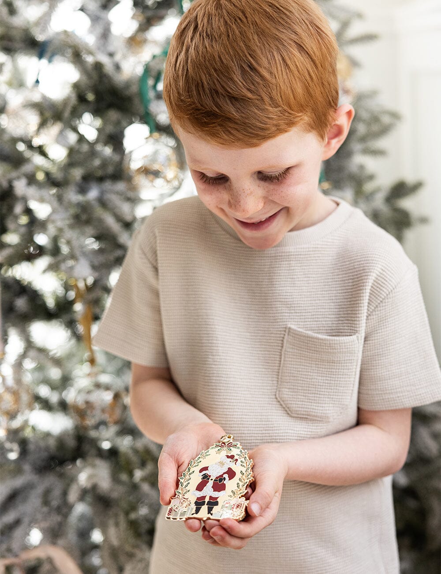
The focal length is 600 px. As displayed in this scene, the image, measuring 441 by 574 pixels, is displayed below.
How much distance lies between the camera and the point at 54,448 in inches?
61.4

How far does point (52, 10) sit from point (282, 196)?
0.84 metres

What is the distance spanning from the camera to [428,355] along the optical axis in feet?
2.67

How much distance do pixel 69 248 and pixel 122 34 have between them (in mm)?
545

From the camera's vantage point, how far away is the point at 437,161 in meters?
2.03

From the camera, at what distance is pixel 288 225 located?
780 millimetres

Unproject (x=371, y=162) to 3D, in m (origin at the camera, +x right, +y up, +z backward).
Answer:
(0.59, 0.48, -2.36)

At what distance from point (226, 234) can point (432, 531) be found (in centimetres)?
132

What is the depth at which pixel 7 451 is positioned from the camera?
1.58 meters

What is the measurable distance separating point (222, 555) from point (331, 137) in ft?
1.86

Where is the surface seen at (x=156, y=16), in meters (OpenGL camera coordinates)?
(-0.15, 0.64, -1.43)

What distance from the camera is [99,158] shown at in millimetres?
1417

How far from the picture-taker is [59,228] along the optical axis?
1.33 meters

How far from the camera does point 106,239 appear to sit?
1.44m

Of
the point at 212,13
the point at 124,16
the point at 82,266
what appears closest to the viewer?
the point at 212,13

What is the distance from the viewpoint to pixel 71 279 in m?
1.43

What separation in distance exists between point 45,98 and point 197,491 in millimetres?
1003

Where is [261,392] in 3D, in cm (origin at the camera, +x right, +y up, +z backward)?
(6, -14, -83)

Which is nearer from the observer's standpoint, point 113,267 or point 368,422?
point 368,422

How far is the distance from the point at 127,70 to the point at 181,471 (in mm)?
1033

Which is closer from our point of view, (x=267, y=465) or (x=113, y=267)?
(x=267, y=465)

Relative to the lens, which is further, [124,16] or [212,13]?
[124,16]

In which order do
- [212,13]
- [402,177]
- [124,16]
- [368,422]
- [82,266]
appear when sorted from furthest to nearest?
[402,177]
[124,16]
[82,266]
[368,422]
[212,13]
